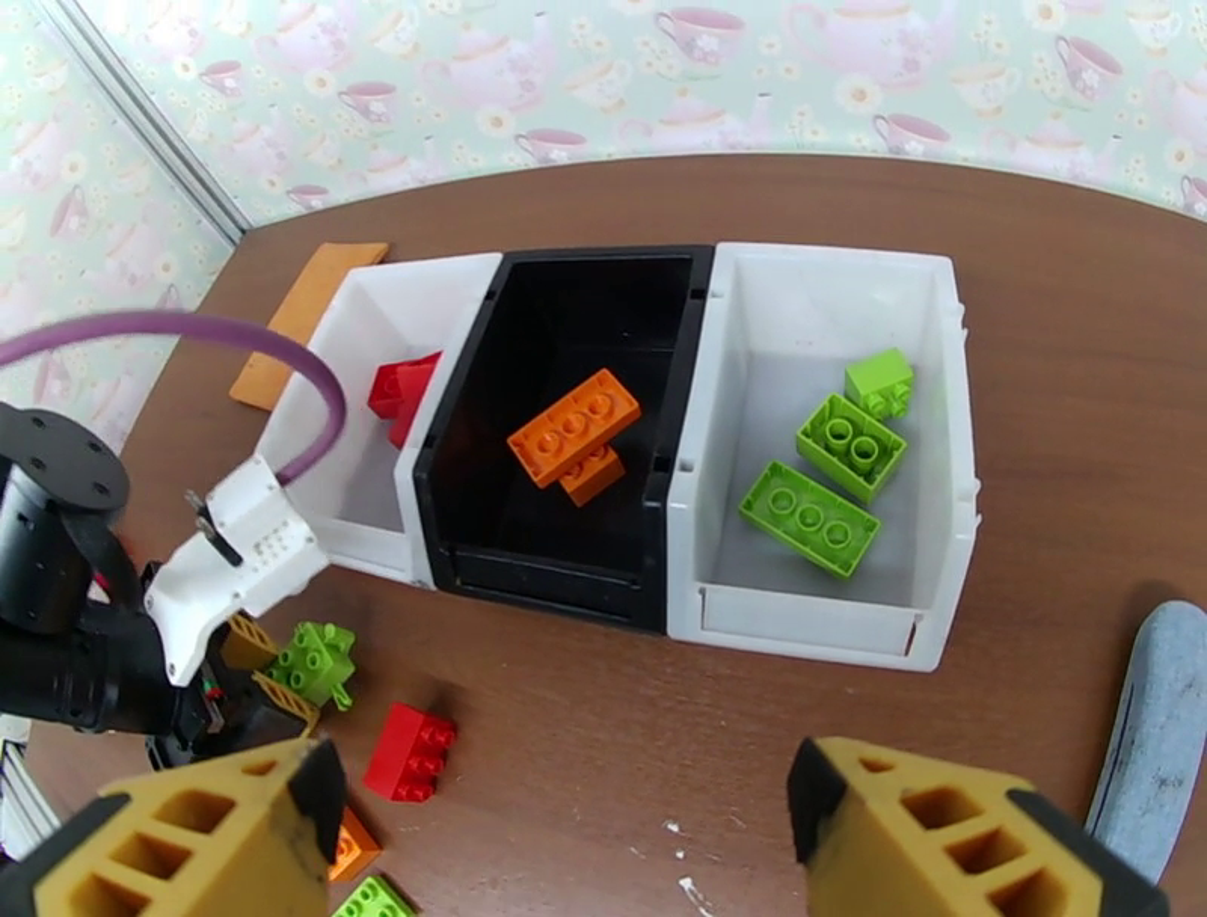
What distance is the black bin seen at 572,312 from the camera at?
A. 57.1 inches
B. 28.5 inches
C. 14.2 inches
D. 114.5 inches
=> C
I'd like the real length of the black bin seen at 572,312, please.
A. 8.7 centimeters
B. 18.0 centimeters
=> B
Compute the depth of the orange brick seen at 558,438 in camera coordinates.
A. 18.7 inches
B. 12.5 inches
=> B
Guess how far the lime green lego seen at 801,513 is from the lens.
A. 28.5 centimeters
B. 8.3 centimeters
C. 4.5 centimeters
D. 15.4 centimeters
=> A
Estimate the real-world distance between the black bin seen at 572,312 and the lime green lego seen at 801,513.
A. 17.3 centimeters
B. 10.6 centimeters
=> A
